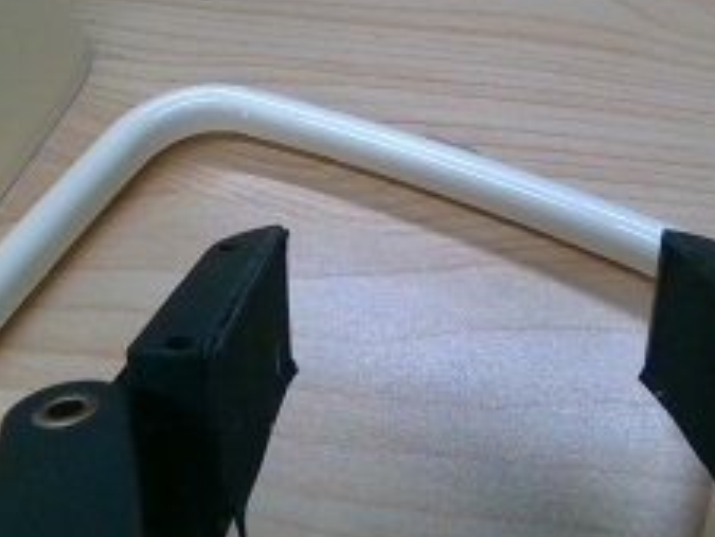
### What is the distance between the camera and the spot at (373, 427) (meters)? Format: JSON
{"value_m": 0.140}

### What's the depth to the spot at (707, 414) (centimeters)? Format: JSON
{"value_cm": 8.1}

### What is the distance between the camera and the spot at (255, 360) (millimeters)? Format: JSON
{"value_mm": 86}

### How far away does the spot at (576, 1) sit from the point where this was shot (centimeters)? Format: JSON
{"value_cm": 19.6}

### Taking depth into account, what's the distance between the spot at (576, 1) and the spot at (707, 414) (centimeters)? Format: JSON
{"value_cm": 15.2}

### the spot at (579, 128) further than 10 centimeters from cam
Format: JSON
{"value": true}

